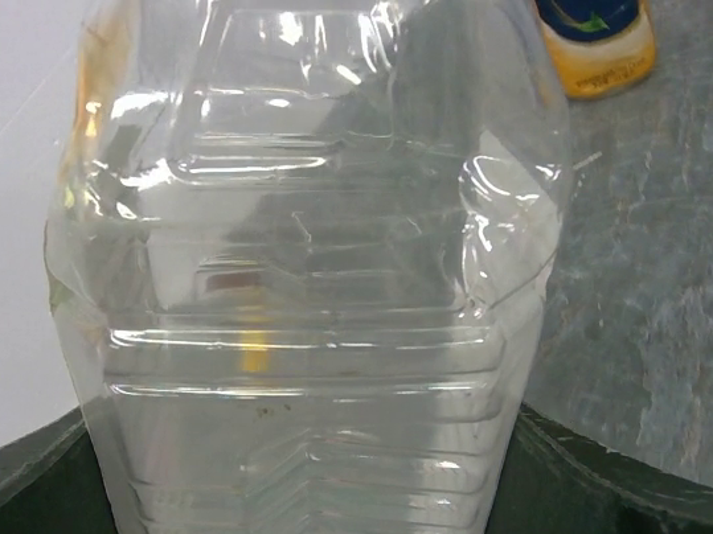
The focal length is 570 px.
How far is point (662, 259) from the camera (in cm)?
33.6
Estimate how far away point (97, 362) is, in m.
0.09
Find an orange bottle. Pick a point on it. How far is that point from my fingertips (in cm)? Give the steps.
Where the fingertips would meet: pixel (307, 390), depth ≈ 14.9 cm
Orange bottle: pixel (599, 36), depth ≈ 38.1 cm
Ahead = object depth − fingertip depth = 38.1 − 14.9 = 23.2 cm
Right of the fingertips ≈ 19.3 cm
Down from the fingertips ≈ -20.9 cm
Distance = √(ahead² + right² + down²) = √(23.2² + 19.3² + (-20.9)²) = 36.7 cm
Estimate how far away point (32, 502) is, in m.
0.09
